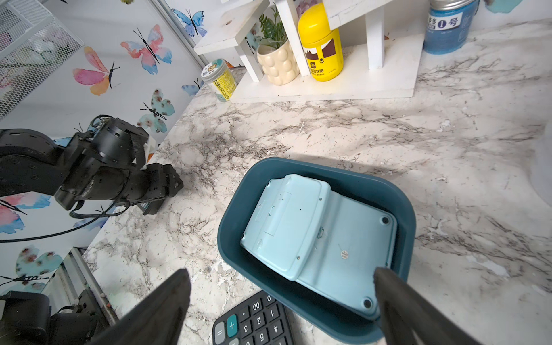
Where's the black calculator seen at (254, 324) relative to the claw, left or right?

Left.

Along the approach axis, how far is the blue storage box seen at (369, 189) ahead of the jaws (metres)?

0.157 metres.

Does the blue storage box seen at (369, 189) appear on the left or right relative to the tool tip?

Right.

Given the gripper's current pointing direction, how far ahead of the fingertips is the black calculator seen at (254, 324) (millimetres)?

84 millimetres.

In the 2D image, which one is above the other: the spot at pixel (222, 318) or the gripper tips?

The gripper tips.

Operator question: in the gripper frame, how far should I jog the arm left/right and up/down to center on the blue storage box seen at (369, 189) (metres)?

Right 0.119 metres, then down 0.047 metres.

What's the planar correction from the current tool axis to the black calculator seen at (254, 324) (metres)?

Left 0.033 metres, then down 0.199 metres.

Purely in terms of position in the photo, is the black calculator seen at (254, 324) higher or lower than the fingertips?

Lower.

